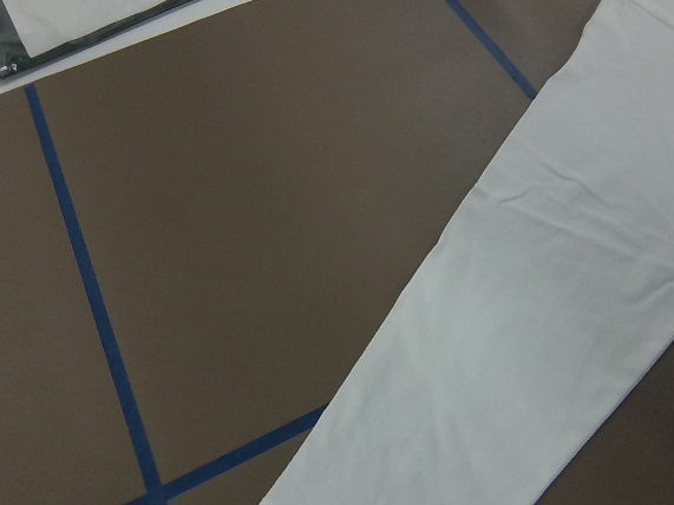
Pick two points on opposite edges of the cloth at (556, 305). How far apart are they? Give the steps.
Real size ≈ 17.4 cm
Edge pixels: (445, 229), (649, 369)
Size in the image = √((649 − 445)² + (369 − 229)²) = 247 px
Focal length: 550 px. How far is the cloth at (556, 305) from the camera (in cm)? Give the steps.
Distance = focal length × real size / size in the image = 550 × 17.4 / 247 = 38.7 cm
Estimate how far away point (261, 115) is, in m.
0.48
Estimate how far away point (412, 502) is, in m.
0.35
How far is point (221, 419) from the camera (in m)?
0.37
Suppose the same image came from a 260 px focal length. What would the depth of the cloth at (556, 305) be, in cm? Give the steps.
Distance = focal length × real size / size in the image = 260 × 17.4 / 247 = 18.3 cm
